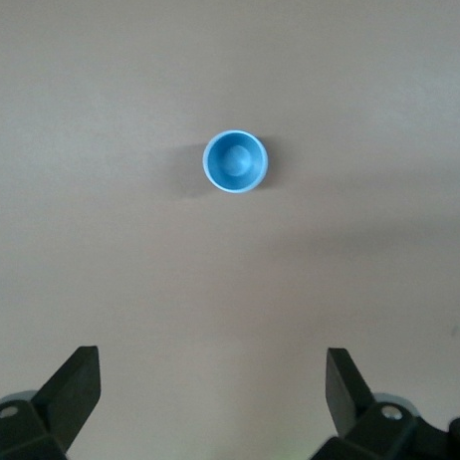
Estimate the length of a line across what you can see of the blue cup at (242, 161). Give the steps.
Physical size ≈ 8.5 cm
Endpoints: (203, 161), (268, 161)
Size in pixels = 268 − 203 = 65 px
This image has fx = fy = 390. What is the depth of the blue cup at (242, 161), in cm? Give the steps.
Depth = focal length × physical size / size in pixels = 390 × 8.5 / 65 = 51.0 cm
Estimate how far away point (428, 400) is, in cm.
67.1
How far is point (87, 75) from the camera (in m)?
0.566
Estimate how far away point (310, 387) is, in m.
0.664
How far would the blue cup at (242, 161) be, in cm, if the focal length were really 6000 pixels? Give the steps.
Depth = focal length × physical size / size in pixels = 6000 × 8.5 / 65 = 784.6 cm
